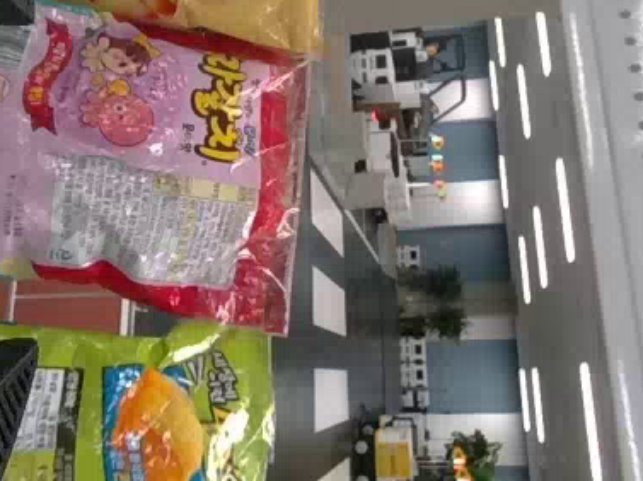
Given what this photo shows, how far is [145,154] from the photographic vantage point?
0.336m

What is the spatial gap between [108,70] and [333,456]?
6104 millimetres

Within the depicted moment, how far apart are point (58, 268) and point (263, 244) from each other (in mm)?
105

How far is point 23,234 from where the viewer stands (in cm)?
32.1

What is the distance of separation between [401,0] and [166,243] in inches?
79.20

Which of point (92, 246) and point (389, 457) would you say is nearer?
point (92, 246)

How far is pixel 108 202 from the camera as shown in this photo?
1.087 feet

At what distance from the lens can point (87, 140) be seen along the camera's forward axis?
32.7cm

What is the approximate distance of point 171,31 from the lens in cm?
35.9

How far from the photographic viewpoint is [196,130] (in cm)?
34.6

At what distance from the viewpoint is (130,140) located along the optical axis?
0.334 m

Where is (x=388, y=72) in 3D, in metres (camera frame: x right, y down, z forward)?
(0.753, -1.927, 7.563)

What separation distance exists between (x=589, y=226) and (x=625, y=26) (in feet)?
0.365

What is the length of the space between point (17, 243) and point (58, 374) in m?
0.067

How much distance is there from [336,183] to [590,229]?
633.8 cm

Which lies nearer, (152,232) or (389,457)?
(152,232)

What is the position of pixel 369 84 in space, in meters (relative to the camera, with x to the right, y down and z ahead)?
(0.534, -1.773, 7.497)

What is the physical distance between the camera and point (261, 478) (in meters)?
0.366

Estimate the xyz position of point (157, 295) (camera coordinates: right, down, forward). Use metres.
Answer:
(-0.085, 0.028, 0.351)

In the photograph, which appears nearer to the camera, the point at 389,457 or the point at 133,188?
the point at 133,188

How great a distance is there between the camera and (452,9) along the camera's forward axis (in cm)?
217.8
